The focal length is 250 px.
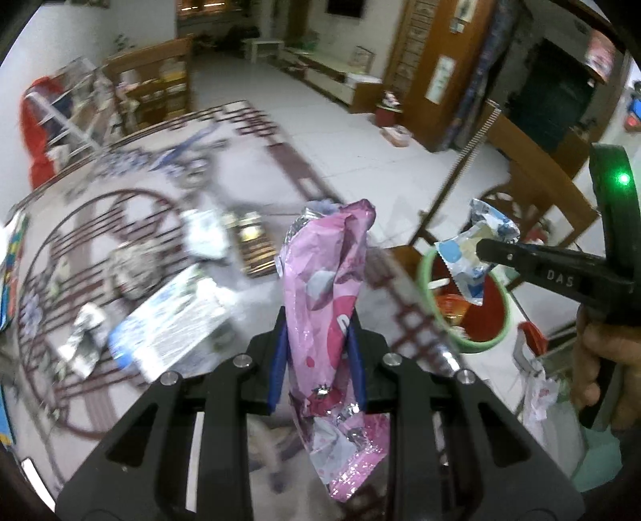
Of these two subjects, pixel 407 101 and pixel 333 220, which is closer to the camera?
pixel 333 220

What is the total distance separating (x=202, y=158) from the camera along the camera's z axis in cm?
42.1

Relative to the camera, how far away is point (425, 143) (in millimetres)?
2069

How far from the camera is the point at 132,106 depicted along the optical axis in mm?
1015

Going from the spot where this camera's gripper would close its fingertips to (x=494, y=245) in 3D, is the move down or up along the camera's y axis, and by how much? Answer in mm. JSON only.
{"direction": "up", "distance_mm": 39}

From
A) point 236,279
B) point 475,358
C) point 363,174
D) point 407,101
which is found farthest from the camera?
point 407,101

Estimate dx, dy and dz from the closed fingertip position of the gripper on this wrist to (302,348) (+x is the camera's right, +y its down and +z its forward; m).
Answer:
(-0.007, 0.007, -0.030)

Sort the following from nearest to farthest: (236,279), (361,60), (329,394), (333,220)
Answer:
(329,394)
(333,220)
(236,279)
(361,60)

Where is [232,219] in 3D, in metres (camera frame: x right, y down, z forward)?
(-0.125, -0.046, 0.340)

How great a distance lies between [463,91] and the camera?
1581mm

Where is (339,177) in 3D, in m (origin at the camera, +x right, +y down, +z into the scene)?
(0.143, -0.498, 1.608)

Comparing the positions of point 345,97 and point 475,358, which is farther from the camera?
point 345,97

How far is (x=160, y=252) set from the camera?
298 mm

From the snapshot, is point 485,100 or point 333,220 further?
point 485,100

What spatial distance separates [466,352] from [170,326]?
18.03 inches

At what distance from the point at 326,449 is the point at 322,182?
391 mm

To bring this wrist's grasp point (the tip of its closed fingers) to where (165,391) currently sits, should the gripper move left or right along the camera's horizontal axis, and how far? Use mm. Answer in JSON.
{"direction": "left", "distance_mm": 48}

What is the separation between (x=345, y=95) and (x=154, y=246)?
260.2cm

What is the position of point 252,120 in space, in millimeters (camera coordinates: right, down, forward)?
(-161, -320, 526)

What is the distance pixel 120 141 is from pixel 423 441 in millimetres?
759

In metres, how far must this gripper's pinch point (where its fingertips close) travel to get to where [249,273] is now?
0.176

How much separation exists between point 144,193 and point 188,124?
0.256 meters

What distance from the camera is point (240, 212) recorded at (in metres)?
0.358

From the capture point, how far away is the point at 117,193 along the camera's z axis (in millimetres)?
347

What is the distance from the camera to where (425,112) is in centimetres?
189.0

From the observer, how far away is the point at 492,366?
0.981 meters

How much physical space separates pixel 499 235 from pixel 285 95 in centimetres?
285.8
